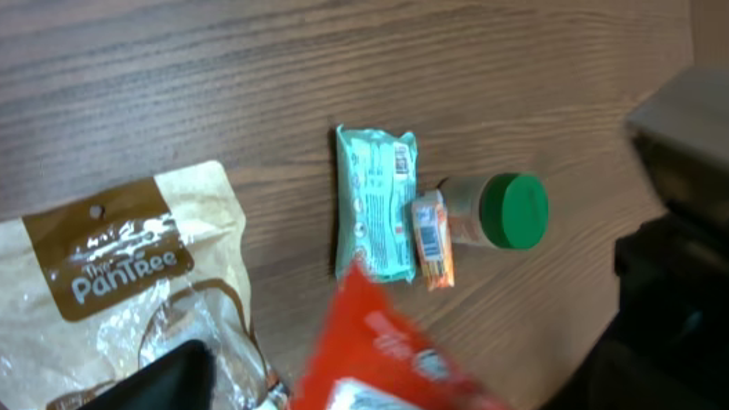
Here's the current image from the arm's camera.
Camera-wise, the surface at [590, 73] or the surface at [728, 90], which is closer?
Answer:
the surface at [728, 90]
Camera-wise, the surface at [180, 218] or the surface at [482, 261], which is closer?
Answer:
the surface at [180, 218]
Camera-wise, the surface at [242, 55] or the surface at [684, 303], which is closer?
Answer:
the surface at [684, 303]
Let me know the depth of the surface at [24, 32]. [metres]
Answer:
approximately 0.255m
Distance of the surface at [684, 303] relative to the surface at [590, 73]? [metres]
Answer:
approximately 0.543m
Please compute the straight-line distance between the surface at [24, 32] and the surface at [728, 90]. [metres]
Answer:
approximately 0.318m
